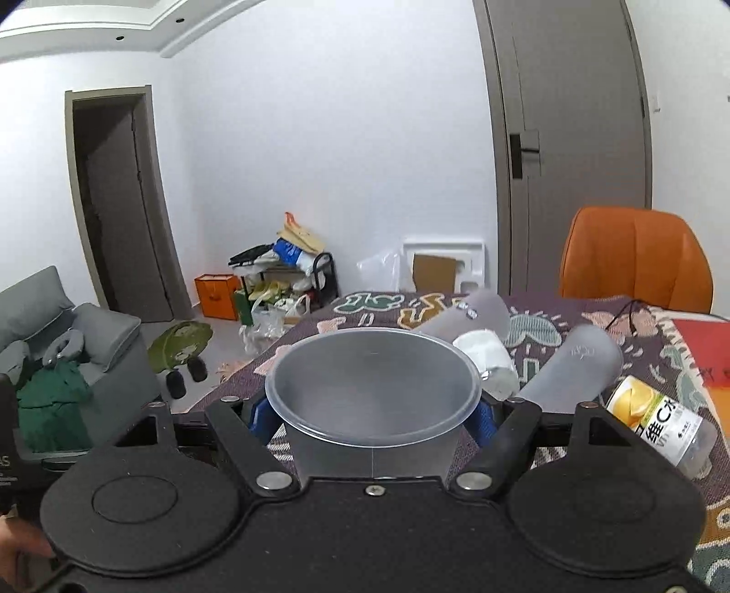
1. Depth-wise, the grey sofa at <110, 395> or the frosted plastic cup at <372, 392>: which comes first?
the frosted plastic cup
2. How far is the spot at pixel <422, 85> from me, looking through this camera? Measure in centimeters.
146.6 cm
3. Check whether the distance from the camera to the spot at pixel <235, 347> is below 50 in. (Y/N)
N
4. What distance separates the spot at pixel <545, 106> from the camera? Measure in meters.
1.285 m
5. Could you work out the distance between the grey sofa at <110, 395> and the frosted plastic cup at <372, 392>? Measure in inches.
60.3 in
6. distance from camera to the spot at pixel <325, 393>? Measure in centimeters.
13.8 cm
